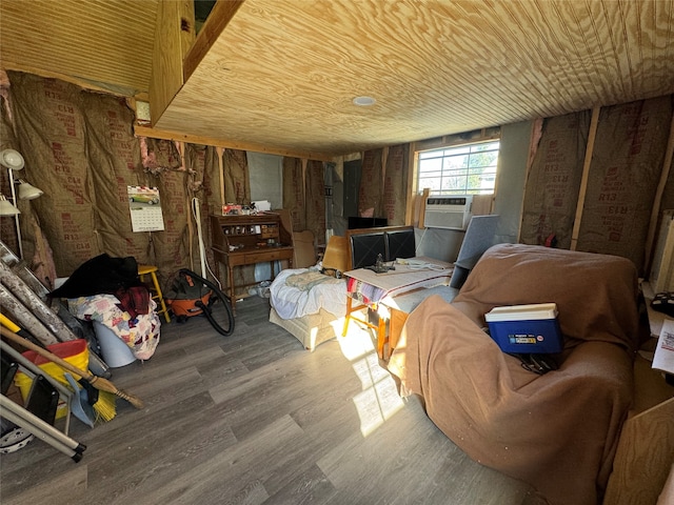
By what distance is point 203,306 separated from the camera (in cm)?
294

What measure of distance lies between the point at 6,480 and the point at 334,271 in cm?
232

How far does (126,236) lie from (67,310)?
1011mm

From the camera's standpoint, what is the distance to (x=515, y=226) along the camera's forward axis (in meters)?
2.62

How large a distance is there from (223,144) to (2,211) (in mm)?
2061

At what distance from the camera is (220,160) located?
340 centimetres

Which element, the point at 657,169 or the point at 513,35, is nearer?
the point at 513,35

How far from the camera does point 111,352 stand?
7.00ft

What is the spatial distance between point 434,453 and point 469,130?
295cm

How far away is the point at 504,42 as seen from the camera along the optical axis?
122 cm

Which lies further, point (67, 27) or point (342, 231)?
point (342, 231)

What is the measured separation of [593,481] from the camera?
3.36 feet

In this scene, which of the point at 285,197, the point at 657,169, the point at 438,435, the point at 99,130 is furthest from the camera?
the point at 285,197

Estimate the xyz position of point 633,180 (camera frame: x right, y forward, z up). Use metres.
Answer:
(2.25, 1.98, 0.55)

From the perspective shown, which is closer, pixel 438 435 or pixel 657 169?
pixel 438 435

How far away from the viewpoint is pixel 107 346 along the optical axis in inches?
83.5

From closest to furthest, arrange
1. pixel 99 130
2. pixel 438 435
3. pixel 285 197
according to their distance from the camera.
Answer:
1. pixel 438 435
2. pixel 99 130
3. pixel 285 197

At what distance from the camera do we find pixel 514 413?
3.82ft

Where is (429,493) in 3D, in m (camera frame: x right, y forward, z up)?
(0.44, 1.24, -1.15)

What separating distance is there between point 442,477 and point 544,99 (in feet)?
8.34

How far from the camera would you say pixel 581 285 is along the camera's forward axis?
151 centimetres

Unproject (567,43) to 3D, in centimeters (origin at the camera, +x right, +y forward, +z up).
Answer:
(109, 123, 99)

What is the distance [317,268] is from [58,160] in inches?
104
